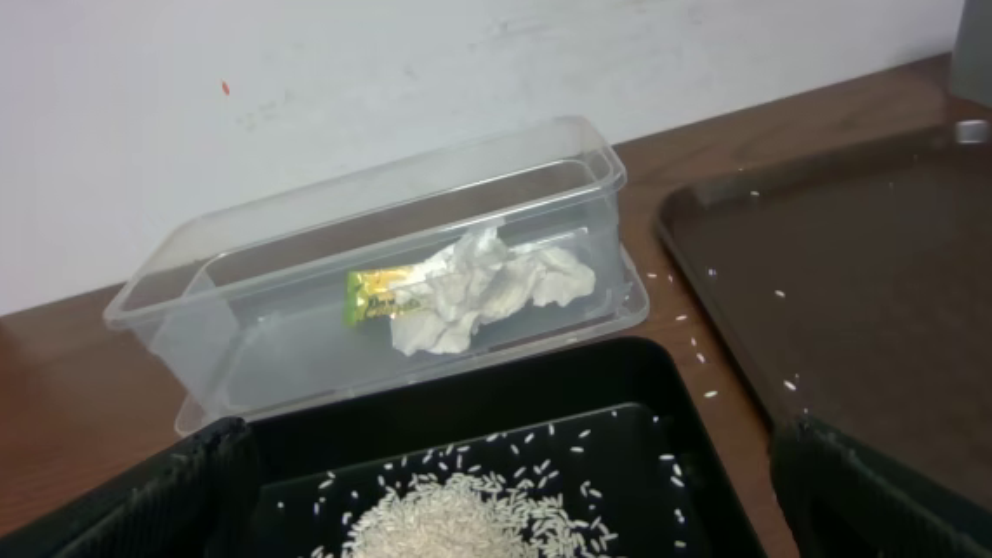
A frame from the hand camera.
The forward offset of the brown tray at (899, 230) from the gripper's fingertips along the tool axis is 27 cm.
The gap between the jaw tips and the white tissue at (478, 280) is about 26 cm.
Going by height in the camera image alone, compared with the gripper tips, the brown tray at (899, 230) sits higher.
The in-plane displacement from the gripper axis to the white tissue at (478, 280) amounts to 2 cm left and 10 cm down.
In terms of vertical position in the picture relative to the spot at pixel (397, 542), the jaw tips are further up.
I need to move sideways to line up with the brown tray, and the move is 26 cm right.
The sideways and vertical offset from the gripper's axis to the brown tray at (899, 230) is 26 cm right and 8 cm down.
